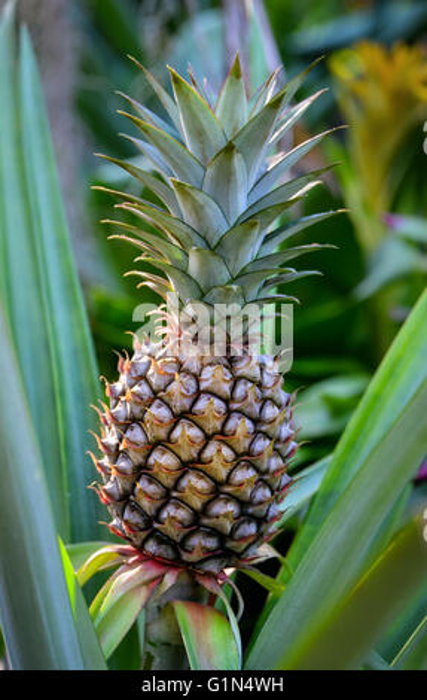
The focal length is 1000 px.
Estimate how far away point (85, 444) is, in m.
0.67
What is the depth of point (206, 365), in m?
0.57
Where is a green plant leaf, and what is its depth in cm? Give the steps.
Location: (58, 307)
Opposite edges: (23, 35), (90, 535)
Size in pixels = sqrt((90 - 23)^2 + (535 - 35)^2) = 504 px
Actual size ≈ 35.6 cm
Depth = focal length * actual size / size in pixels = 1000 * 35.6 / 504 = 70.6 cm
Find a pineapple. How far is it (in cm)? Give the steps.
Location: (207, 401)
Opposite edges: (185, 566), (234, 61)
Size in pixels = sqrt((234 - 185)^2 + (566 - 61)^2) = 507 px
Actual size ≈ 28.9 cm
Depth = focal length * actual size / size in pixels = 1000 * 28.9 / 507 = 57.0 cm
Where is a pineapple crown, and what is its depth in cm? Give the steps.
Location: (219, 189)
Opposite edges: (213, 303), (237, 55)
Size in pixels = sqrt((237 - 213)^2 + (303 - 55)^2) = 249 px
Actual size ≈ 14.3 cm
Depth = focal length * actual size / size in pixels = 1000 * 14.3 / 249 = 57.4 cm
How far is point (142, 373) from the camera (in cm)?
58.0
